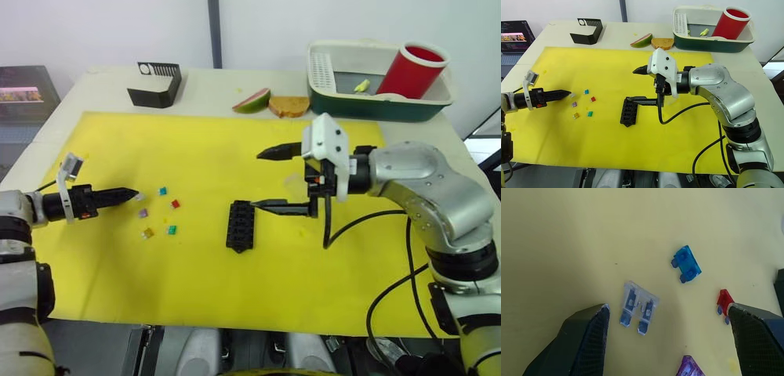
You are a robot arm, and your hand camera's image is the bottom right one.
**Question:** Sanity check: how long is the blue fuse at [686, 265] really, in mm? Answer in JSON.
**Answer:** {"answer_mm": 17}

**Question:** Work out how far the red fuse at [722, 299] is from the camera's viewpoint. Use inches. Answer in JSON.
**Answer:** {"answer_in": 6.5}

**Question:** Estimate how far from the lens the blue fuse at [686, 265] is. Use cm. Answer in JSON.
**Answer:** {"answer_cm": 13.7}

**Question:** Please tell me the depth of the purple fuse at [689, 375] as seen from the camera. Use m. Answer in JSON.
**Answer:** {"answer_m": 0.121}

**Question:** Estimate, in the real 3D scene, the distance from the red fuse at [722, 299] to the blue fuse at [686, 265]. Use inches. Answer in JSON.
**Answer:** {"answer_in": 1.7}

